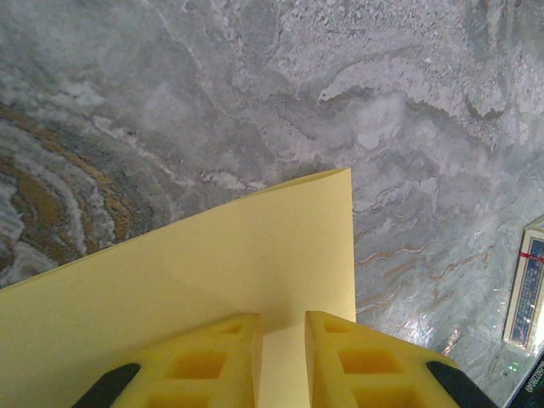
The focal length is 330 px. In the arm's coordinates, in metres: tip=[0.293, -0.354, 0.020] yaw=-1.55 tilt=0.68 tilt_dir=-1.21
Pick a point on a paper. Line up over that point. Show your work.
Paper: at (238, 256)
Spot straight below the gripper: (275, 325)
Offset right in the image ≈ -0.011 m
Offset up in the image ≈ 0.024 m
Image right, in the arm's axes = (cos(yaw), sin(yaw)) = (cos(-1.55), sin(-1.55)) = (0.021, -1.000)
Image up, in the arm's axes = (-sin(yaw), cos(yaw)) = (1.000, 0.021)
Move = offset right × image right + offset up × image up = -0.011 × (0.021, -1.000) + 0.024 × (1.000, 0.021) = (0.024, 0.012) m
Target = tip + move = (0.293, -0.354) + (0.024, 0.012) = (0.317, -0.342) m
Distance to move = √(0.024² + 0.012²) = 0.027 m
Already lined up (within 0.02 m)? 0.027 ≥ 0.02, so no
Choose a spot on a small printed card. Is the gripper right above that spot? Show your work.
Small printed card: at (528, 294)
Spot straight below the gripper: (275, 325)
Offset right in the image ≈ 0.205 m
Offset up in the image ≈ -0.056 m (measured in the arm's xy plane; from this camera angle, the point appears above the landing spot)
Image right, in the arm's axes = (cos(yaw), sin(yaw)) = (cos(-1.55), sin(-1.55)) = (0.021, -1.000)
Image up, in the arm's axes = (-sin(yaw), cos(yaw)) = (1.000, 0.021)
Move = offset right × image right + offset up × image up = 0.205 × (0.021, -1.000) + (-0.056) × (1.000, 0.021) = (-0.052, -0.206) m
Target = tip + move = (0.293, -0.354) + (-0.052, -0.206) = (0.241, -0.560) m
Distance to move = √((-0.052)² + (-0.206)²) = 0.212 m
Lined up (within 0.02 m)? 0.212 ≥ 0.02, so no
